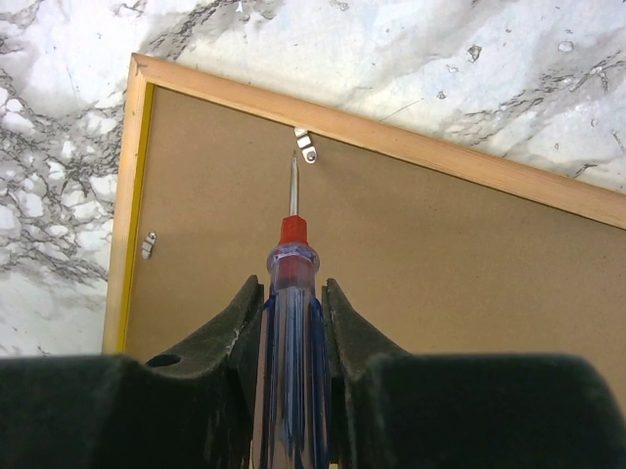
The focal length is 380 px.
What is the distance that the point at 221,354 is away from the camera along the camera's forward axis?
7.6 centimetres

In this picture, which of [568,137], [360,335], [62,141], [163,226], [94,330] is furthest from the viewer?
[94,330]

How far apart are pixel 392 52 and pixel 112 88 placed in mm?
199

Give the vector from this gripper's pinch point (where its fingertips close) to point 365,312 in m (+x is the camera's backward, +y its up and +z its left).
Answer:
(-0.092, -0.028, -0.037)

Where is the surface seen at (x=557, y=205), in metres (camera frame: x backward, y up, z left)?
(-0.191, 0.016, -0.121)

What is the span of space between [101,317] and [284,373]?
292mm

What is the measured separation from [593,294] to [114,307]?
0.321 m

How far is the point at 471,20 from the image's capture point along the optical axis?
0.636 feet

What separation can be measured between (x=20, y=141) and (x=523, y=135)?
1.225 feet

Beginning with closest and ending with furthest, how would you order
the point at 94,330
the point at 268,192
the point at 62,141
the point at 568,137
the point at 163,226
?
the point at 568,137 < the point at 268,192 < the point at 163,226 < the point at 62,141 < the point at 94,330

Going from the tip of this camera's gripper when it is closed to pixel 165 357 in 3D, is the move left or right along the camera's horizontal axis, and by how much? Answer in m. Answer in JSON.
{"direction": "left", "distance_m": 0.023}

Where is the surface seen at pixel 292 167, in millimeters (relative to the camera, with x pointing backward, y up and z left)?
(-232, 42, 14)

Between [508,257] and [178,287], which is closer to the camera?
[508,257]

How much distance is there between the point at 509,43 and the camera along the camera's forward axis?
0.191m

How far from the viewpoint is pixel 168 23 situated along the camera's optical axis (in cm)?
24.7

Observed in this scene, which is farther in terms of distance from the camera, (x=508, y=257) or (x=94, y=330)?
(x=94, y=330)

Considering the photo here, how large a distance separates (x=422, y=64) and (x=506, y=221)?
0.314 ft

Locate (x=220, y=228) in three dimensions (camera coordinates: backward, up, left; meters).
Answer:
(-0.260, 0.006, 0.065)

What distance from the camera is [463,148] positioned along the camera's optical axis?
199mm

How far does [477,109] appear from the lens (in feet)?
0.664

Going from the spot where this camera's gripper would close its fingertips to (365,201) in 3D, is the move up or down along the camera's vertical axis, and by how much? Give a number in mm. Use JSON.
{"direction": "up", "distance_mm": 40}

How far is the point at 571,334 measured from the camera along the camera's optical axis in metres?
0.209

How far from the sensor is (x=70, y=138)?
29.6cm

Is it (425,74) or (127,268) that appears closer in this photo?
(425,74)

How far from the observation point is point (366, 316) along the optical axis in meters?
0.241

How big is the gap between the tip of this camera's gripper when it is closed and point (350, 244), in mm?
90

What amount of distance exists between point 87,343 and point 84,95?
21.6 cm
